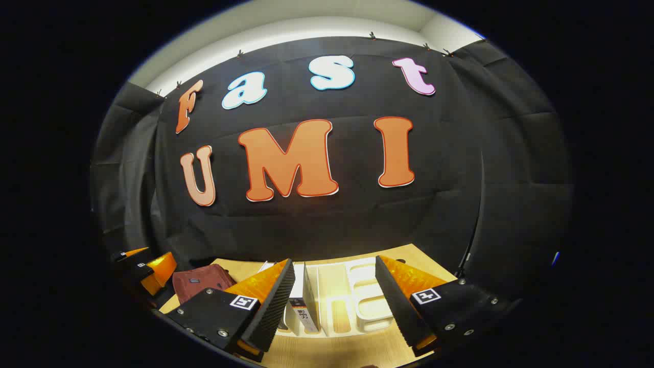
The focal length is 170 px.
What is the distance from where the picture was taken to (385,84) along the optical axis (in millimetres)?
488

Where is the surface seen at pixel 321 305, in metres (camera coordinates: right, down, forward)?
(-0.021, 0.442, 0.408)

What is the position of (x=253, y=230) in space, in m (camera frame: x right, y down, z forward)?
(-0.330, 0.213, 0.655)

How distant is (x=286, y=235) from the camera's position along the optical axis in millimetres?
662

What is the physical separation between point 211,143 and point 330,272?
0.71m

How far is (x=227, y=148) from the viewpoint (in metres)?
0.55

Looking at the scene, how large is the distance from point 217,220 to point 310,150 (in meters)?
0.57

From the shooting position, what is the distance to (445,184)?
0.60 m

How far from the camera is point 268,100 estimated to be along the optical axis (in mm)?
507

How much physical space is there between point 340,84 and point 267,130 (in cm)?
33.4

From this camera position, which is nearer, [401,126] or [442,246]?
[401,126]

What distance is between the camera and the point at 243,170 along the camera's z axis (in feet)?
1.89

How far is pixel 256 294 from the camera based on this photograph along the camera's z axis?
79mm

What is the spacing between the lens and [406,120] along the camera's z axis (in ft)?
1.72

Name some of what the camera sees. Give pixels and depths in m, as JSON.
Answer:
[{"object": "upright books", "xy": [301, 306], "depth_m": 0.253}]

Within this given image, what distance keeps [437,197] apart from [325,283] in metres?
0.61

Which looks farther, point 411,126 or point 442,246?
point 442,246

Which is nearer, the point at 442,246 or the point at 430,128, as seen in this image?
the point at 430,128
